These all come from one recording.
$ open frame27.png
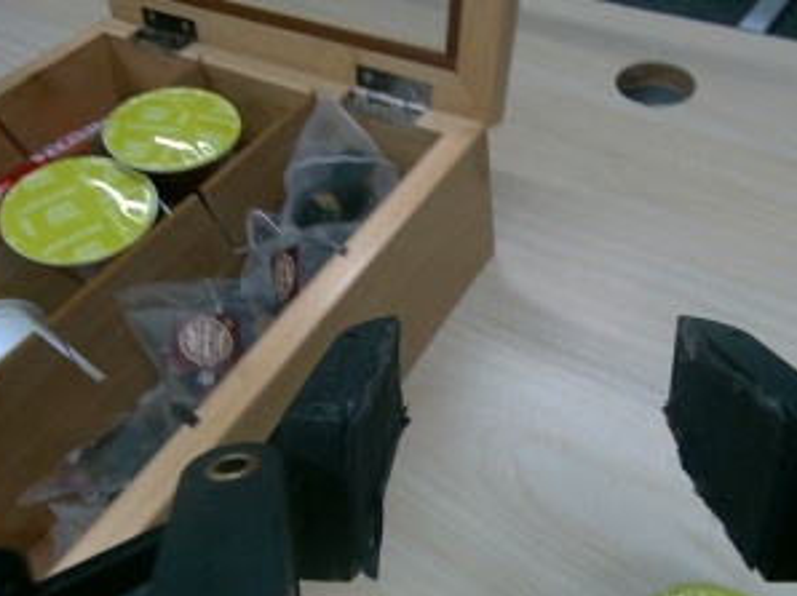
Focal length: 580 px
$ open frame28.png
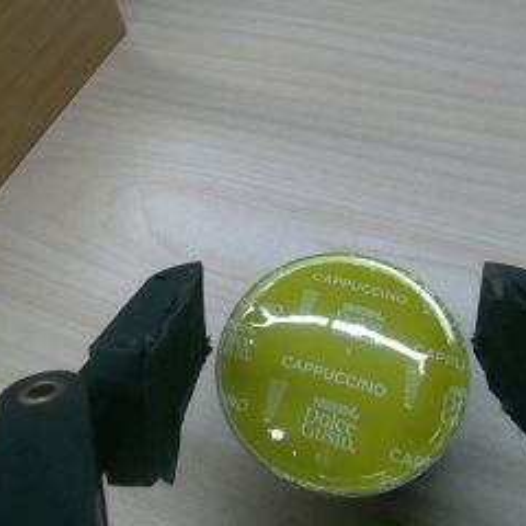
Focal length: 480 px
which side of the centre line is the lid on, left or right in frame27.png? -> left
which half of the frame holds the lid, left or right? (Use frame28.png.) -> right
